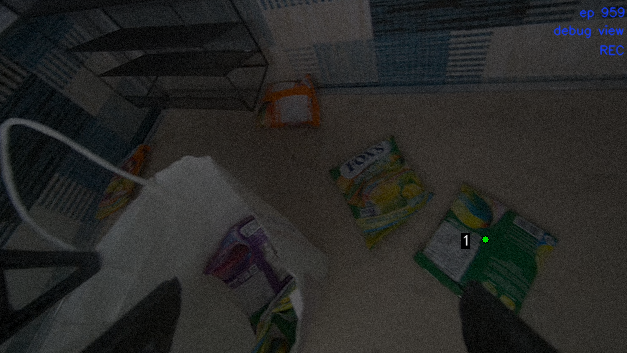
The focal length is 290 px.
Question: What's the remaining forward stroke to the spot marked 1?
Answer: ~24.1 cm

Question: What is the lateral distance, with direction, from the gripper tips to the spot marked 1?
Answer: 24.2 cm to the right

